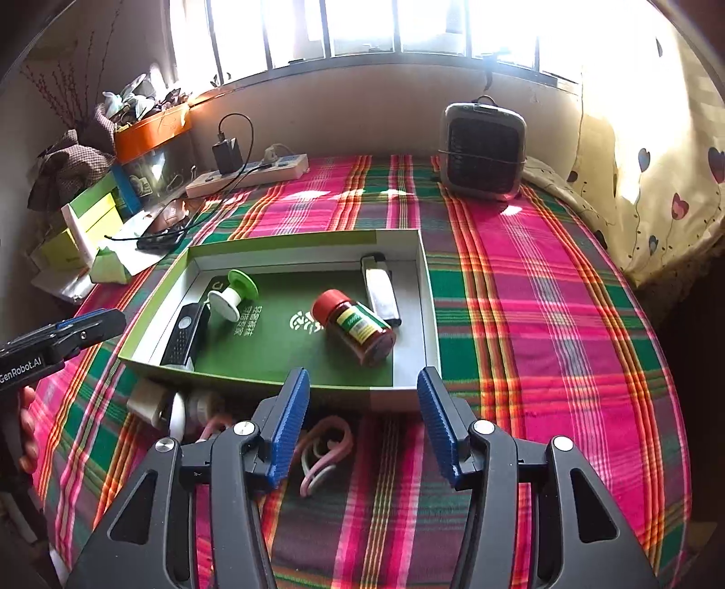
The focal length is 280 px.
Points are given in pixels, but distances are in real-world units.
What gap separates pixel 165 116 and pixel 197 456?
2.339 ft

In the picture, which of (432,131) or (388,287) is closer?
(388,287)

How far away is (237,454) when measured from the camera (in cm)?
6.3

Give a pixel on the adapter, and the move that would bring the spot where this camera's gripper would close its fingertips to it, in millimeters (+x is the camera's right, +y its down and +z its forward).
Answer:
(148, 401), offset (-159, 36, 24)

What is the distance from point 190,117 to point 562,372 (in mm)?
857

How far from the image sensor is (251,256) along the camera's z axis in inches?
10.40

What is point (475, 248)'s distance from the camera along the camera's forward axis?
0.27 m

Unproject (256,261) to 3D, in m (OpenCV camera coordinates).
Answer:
(-0.106, -0.043, 0.268)

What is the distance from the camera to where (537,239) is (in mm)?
280

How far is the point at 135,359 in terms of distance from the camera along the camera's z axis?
0.18 m

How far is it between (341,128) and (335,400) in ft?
1.81

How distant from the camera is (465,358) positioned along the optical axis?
0.18m

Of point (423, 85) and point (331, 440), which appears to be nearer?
point (331, 440)

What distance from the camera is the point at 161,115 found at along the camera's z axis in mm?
398

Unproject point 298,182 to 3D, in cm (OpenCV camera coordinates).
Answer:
(-10.4, -20.4, 42.9)

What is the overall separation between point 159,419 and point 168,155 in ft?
2.14

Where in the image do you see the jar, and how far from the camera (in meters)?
(358, 329), 0.170 meters

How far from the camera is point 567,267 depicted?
0.797ft

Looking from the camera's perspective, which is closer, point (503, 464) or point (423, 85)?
point (503, 464)

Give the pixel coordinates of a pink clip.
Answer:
[324,452]

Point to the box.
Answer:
(427, 317)
